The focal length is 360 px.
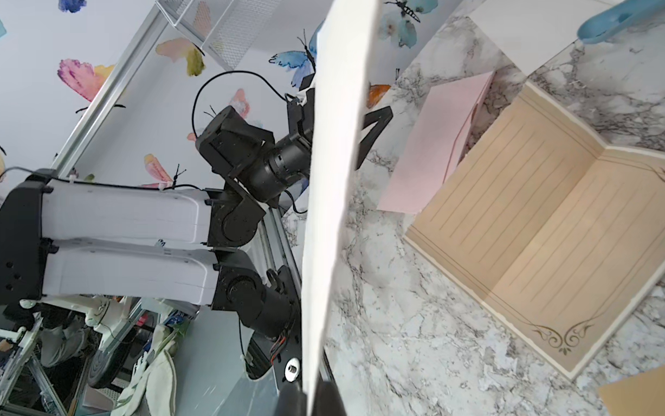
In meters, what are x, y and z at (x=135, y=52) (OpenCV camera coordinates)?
(-0.330, -0.242, 0.572)

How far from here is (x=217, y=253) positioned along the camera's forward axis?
48.9cm

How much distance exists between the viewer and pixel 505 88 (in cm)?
50.6

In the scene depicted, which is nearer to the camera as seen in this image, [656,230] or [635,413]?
[635,413]

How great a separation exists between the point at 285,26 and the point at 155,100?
282 mm

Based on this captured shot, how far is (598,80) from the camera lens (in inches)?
16.36

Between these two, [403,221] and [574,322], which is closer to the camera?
[574,322]

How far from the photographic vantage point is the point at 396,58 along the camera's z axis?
30.81 inches

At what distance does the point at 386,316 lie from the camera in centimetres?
45.4

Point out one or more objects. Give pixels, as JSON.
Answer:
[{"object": "cream sheet", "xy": [339, 158]}]

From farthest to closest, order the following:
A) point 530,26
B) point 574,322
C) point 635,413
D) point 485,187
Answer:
1. point 530,26
2. point 485,187
3. point 574,322
4. point 635,413

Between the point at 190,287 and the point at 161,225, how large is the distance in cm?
8.8

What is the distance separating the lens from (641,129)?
1.184ft

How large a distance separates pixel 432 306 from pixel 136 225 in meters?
0.338

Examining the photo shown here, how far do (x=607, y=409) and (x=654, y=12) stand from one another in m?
0.377

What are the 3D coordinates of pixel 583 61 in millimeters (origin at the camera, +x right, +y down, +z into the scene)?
(284, -157, 442)

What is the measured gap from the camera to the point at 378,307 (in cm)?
46.9

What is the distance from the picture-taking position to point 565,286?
338 mm
